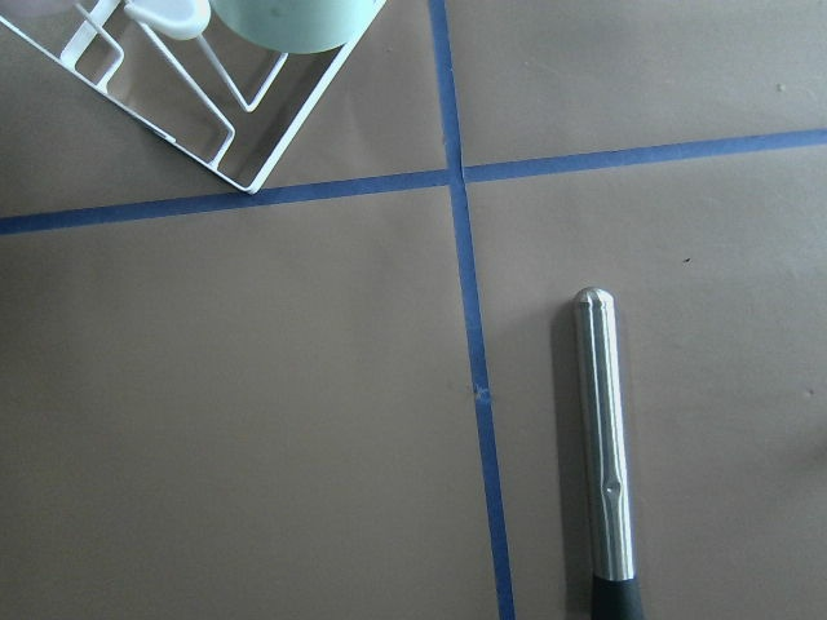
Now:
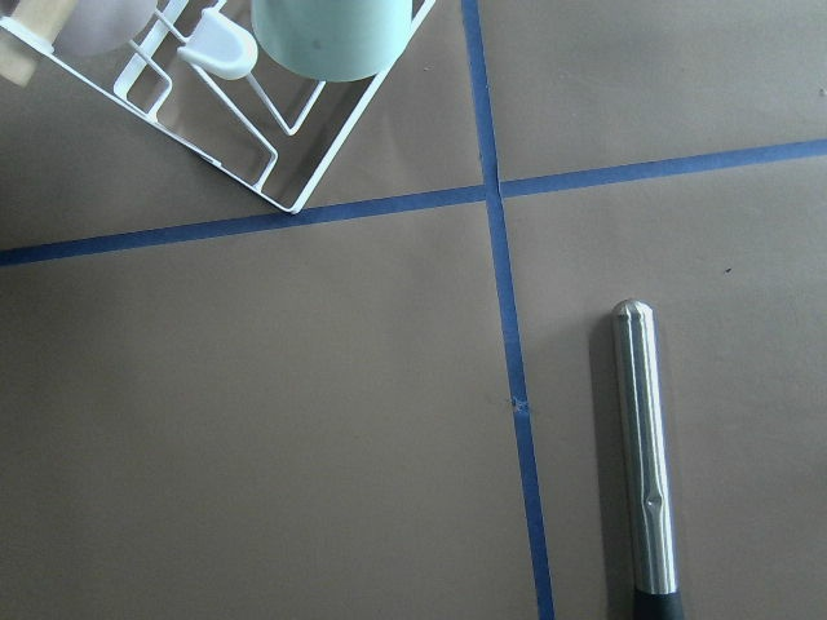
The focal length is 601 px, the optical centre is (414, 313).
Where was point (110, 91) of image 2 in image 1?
[57, 57]
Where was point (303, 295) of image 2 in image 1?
[260, 278]
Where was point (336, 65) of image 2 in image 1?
[296, 34]
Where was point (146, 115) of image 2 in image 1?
[95, 85]
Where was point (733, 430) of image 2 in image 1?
[690, 418]
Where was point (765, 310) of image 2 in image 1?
[722, 300]
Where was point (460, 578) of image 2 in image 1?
[419, 567]
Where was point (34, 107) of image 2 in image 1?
out of view
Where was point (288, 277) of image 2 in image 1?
[245, 259]
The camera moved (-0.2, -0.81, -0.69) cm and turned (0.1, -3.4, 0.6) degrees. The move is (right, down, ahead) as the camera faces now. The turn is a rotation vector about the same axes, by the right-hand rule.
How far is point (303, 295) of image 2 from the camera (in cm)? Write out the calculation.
In image 1: (260, 278)
Lens distortion: small
Without the rotation = (260, 278) rotated by (-0.1, 3.4, -0.6) degrees = (297, 281)
Shift in y = 281 − 295 = -14 px
Pixels from centre = 281 − 313 = -32 px
Depth = (focal length × move down − pixels from centre × move ahead) ÷ shift = (601 × (-0.81) − (-32) × (-0.69)) ÷ (-14) = (-486.81 − 22.08) ÷ (-14) = -508.89 ÷ (-14) = 36.3 cm
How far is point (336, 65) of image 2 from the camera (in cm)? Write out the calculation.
In image 1: (296, 34)
Lens distortion: small
Without the rotation = (296, 34) rotated by (-0.1, 3.4, -0.6) degrees = (330, 39)
Shift in y = 39 − 65 = -26 px
Pixels from centre = 39 − 313 = -274 px
Depth = (focal length × move down − pixels from centre × move ahead) ÷ shift = (601 × (-0.81) − (-274) × (-0.69)) ÷ (-26) = (-486.81 − 189.06) ÷ (-26) = -675.87 ÷ (-26) = 26.0 cm
